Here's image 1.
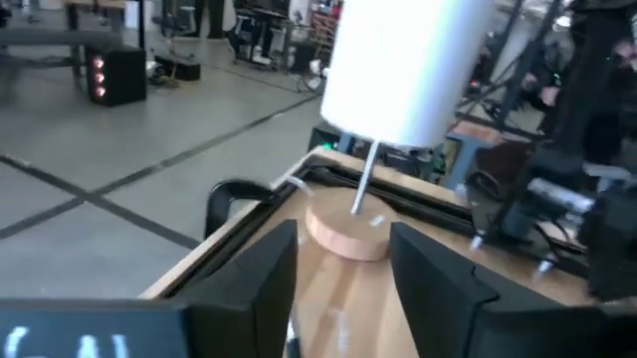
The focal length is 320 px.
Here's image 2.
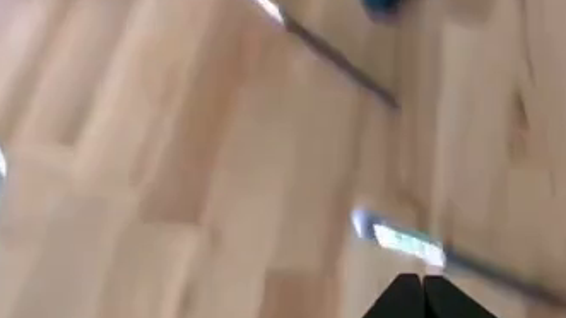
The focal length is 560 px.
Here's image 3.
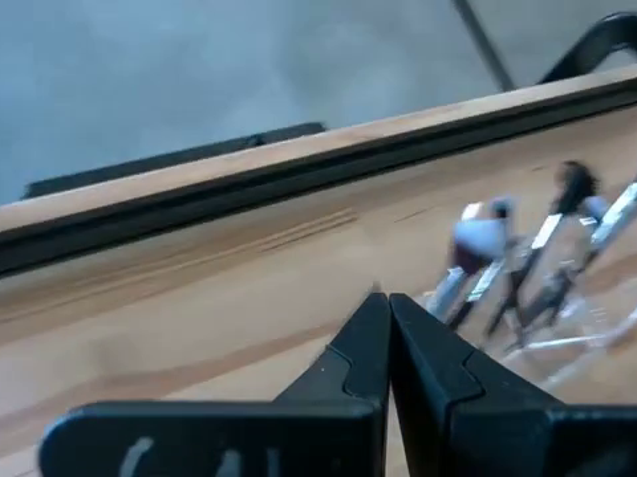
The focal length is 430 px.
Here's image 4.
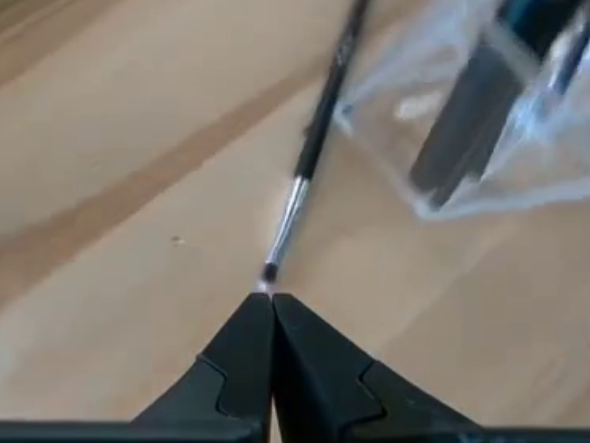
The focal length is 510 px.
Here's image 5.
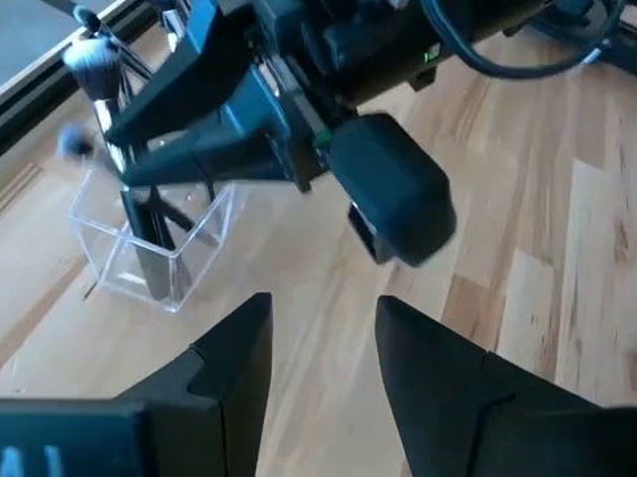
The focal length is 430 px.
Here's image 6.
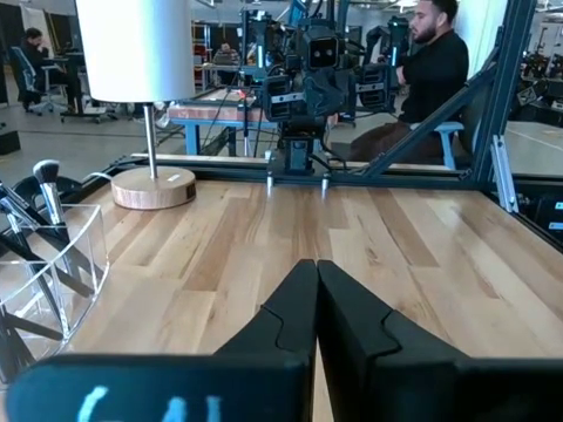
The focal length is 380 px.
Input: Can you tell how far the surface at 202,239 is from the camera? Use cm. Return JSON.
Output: {"result_cm": 51.8}
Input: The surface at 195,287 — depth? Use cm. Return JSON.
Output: {"result_cm": 41.3}
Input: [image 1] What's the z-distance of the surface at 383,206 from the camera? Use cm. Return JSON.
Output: {"result_cm": 50.7}
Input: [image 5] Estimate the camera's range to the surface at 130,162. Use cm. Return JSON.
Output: {"result_cm": 20.3}
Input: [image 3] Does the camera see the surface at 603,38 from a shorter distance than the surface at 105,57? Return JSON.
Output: {"result": true}
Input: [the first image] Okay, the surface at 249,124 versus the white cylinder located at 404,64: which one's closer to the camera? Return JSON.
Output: {"result": "white cylinder located at 404,64"}
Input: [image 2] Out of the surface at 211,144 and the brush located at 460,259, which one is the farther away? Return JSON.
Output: {"result": "surface at 211,144"}
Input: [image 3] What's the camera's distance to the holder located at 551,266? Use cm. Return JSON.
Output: {"result_cm": 29.9}
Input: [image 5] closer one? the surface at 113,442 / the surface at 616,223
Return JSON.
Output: {"result": "surface at 113,442"}
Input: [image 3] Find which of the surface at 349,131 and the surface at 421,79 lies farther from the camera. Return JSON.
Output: {"result": "surface at 421,79"}
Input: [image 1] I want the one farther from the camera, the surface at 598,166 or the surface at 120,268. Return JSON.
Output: {"result": "surface at 120,268"}
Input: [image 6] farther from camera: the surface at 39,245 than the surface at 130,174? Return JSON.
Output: {"result": false}
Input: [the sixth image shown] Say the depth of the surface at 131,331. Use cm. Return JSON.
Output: {"result_cm": 34.7}
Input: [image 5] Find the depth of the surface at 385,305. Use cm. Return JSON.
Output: {"result_cm": 10.2}
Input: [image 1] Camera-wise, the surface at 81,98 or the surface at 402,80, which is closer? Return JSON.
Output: {"result": "surface at 402,80"}
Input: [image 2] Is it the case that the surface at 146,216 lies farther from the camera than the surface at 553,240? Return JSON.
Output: {"result": true}
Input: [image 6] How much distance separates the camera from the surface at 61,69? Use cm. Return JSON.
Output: {"result_cm": 442.9}
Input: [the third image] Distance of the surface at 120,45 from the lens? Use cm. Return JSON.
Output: {"result_cm": 126.9}
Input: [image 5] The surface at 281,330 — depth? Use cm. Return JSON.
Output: {"result_cm": 26.8}
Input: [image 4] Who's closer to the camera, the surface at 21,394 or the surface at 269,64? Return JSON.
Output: {"result": "surface at 21,394"}
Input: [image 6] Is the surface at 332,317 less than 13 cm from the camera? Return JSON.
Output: {"result": true}
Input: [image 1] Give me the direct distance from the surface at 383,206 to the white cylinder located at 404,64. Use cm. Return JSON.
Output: {"result_cm": 23.9}
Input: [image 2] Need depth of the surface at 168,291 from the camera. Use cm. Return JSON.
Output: {"result_cm": 31.3}
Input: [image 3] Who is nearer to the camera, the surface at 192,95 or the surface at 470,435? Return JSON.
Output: {"result": "surface at 470,435"}
